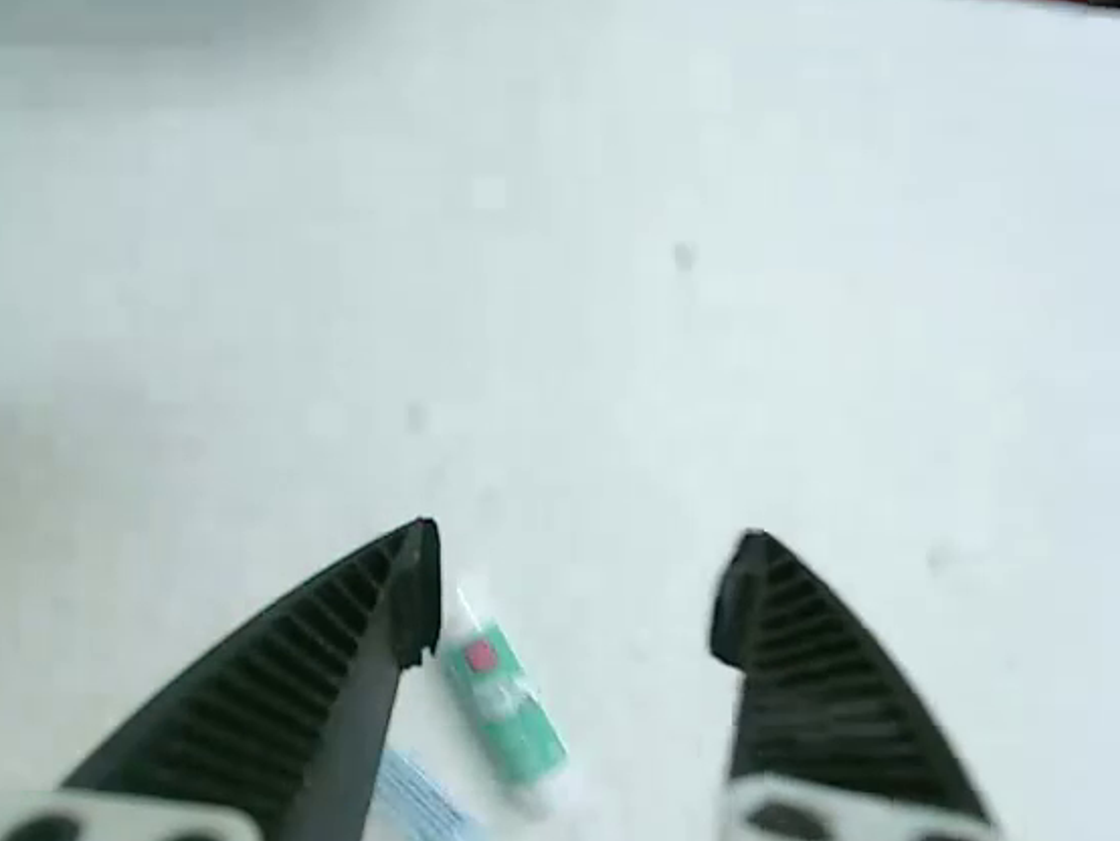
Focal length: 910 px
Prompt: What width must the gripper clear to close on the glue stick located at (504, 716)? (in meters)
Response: 0.023 m

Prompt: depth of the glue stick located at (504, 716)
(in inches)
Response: 11.1 in

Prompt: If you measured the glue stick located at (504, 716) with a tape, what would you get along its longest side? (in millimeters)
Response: 70 mm

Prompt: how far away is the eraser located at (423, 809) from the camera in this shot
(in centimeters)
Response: 27.1 cm

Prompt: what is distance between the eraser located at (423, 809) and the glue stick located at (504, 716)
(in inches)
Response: 1.4 in

